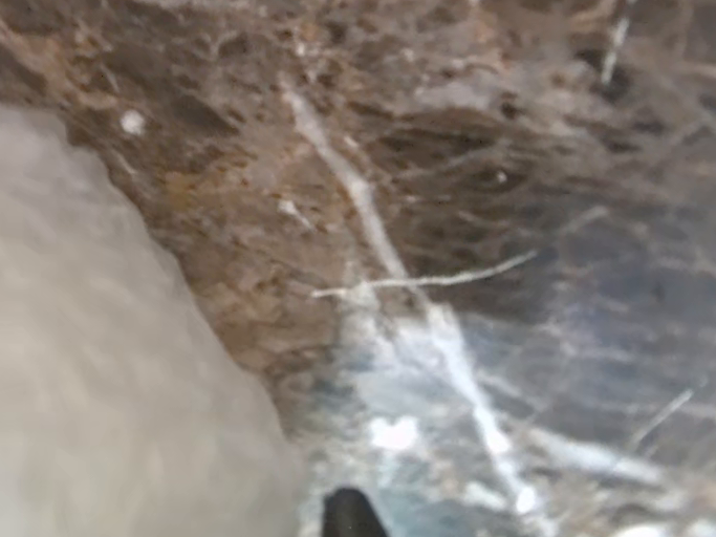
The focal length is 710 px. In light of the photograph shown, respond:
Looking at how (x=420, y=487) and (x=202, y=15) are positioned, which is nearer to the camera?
(x=202, y=15)

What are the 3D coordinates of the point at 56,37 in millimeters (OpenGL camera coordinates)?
(-49, 35, -105)

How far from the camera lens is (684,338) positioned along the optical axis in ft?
0.39

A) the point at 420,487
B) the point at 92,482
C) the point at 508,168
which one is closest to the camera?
the point at 92,482

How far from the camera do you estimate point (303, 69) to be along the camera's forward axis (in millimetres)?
103

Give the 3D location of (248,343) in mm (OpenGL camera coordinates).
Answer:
(-20, -12, -129)

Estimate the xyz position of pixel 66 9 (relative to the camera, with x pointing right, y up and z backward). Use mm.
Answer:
(-47, 38, -103)

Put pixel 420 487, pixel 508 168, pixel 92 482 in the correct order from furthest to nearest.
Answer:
1. pixel 420 487
2. pixel 508 168
3. pixel 92 482

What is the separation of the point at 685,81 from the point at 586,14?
0.01 m

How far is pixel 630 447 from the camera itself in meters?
0.13

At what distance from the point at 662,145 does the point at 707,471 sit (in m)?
0.05

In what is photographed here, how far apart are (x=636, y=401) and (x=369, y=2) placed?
0.07 m

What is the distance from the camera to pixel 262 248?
0.12 metres

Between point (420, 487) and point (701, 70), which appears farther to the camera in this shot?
point (420, 487)

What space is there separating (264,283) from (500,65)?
0.05 m

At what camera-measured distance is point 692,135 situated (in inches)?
4.03

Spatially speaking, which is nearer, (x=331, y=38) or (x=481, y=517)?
(x=331, y=38)

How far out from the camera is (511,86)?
0.333 feet

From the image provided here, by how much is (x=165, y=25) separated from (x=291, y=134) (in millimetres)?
25

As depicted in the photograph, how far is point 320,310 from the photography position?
0.12 m

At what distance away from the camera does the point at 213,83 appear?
0.347 feet

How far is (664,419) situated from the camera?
0.12 meters

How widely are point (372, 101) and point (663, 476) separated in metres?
0.07
